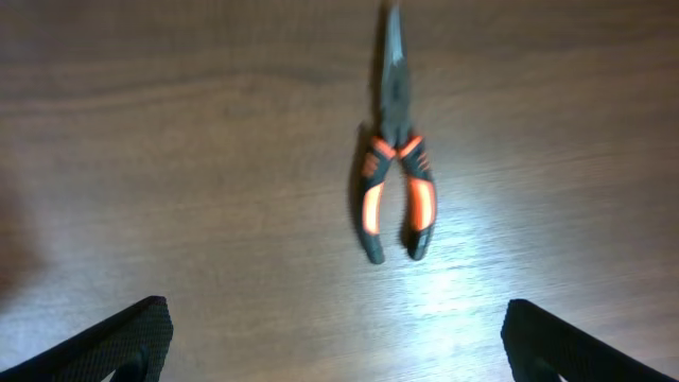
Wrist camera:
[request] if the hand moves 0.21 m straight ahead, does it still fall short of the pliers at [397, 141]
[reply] no
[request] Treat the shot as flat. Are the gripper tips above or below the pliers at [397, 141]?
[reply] In the shot, the gripper tips are below the pliers at [397, 141].
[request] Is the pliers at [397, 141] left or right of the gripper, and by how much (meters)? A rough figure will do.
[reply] Roughly 0.04 m to the right for the pliers at [397, 141].
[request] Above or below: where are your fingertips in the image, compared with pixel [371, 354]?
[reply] The fingertips appear above pixel [371, 354] in the image.
